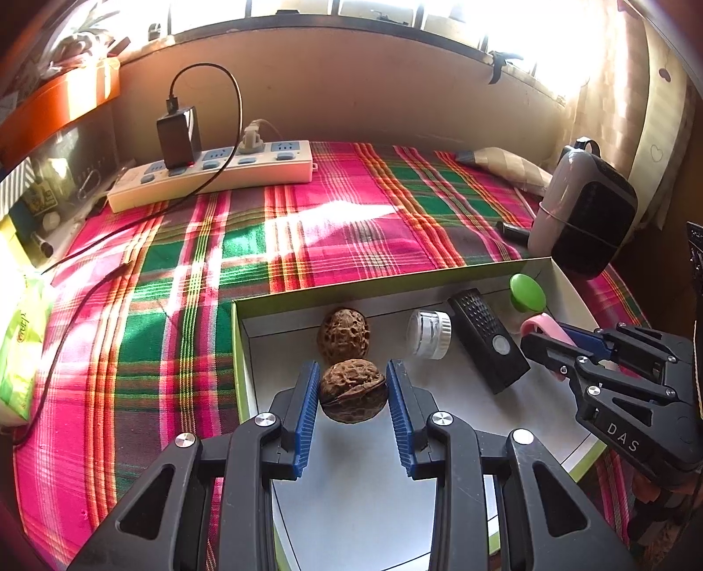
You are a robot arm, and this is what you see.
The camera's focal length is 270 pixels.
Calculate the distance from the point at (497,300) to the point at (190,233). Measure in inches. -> The distance is about 10 in.
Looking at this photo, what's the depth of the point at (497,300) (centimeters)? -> Looks like 19 cm.
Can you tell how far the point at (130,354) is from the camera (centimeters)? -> Roughly 13 cm.
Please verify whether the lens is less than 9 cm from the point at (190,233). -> No.
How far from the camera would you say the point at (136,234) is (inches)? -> It's about 8 in away.
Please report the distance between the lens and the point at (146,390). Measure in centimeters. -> Approximately 12 cm.
